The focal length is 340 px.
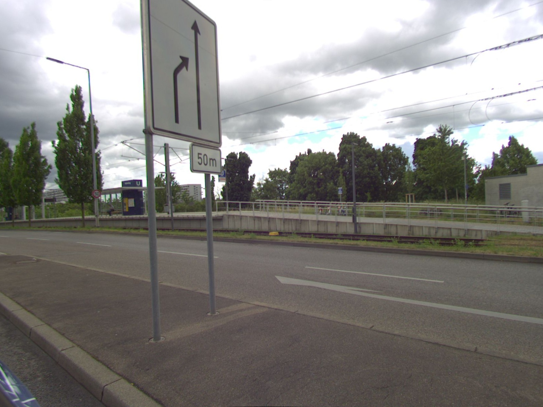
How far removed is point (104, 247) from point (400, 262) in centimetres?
1116

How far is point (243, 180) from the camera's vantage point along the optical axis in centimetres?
5753

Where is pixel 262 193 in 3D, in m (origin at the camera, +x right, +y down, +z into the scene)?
(-1.13, -1.25, 43.18)

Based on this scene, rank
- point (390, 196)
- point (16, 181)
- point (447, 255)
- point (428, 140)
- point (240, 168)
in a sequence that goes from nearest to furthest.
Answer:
point (447, 255) < point (16, 181) < point (428, 140) < point (390, 196) < point (240, 168)

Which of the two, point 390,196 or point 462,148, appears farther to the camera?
point 390,196

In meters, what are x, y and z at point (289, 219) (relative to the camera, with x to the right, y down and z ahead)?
(1.14, 0.93, 20.66)

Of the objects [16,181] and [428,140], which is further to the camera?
[428,140]

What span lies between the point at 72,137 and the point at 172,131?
26.0m

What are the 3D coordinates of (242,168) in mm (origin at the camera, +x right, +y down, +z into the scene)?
(-4844, -5767, 57657)

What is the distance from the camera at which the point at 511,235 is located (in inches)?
534

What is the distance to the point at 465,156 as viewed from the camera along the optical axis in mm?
29978

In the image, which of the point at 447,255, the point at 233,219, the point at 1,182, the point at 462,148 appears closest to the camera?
the point at 447,255

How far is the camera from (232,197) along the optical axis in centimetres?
5676

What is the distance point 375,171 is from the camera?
42816 mm

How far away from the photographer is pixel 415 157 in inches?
1651

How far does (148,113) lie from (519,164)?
1869 inches

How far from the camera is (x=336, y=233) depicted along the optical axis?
18547 mm

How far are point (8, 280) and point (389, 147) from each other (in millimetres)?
47729

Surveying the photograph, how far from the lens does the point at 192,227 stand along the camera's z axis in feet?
86.2

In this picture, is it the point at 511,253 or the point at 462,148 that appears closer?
the point at 511,253

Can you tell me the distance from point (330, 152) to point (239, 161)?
1604 cm

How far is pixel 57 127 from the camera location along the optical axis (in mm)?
26111

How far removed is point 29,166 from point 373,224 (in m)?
31.6
